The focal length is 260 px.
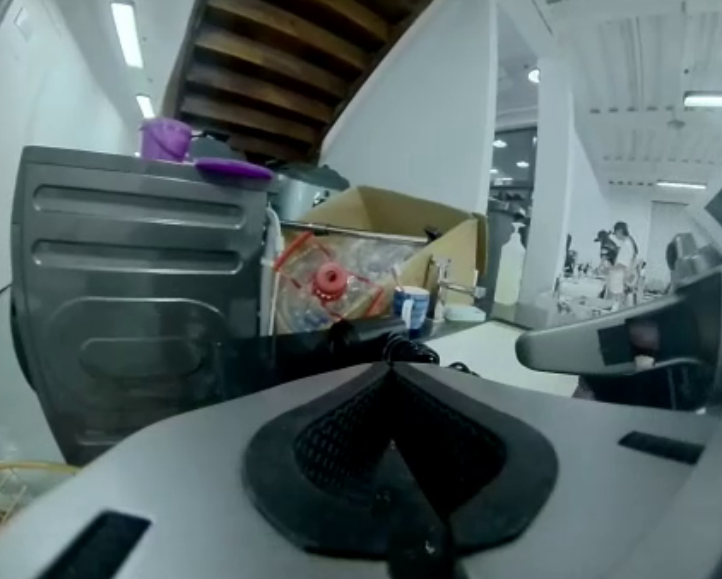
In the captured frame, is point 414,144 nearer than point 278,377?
No

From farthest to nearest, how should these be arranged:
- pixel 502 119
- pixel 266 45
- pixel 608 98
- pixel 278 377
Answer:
pixel 502 119 → pixel 608 98 → pixel 266 45 → pixel 278 377

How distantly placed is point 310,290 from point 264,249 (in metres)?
0.15

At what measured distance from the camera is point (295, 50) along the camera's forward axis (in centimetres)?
129.2

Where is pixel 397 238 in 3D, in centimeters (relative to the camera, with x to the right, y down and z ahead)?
(11.5, -15.7, 79.4)

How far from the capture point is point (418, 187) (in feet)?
4.57

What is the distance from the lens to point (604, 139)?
2315 millimetres

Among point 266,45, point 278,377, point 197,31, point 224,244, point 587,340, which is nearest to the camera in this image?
point 587,340

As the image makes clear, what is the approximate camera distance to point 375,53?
1.38m

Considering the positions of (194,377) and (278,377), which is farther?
(194,377)

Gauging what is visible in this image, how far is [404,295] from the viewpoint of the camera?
53.8 centimetres

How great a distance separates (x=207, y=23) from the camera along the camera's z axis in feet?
3.18

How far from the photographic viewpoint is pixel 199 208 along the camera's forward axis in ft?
1.45

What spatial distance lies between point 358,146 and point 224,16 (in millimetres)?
1312

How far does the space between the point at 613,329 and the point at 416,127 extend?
1620 mm

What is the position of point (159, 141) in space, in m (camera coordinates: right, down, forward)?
(-0.598, -0.391, 0.573)

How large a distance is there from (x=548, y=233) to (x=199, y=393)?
2020 millimetres

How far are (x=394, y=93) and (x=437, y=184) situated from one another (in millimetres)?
836

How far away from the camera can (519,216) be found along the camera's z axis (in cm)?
151.7

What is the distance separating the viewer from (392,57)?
1.39 metres

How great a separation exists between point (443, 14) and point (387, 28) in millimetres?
407

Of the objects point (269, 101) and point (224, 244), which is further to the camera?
point (269, 101)

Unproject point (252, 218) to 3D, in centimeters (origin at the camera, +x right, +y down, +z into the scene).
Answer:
(-22.9, -14.1, 50.8)
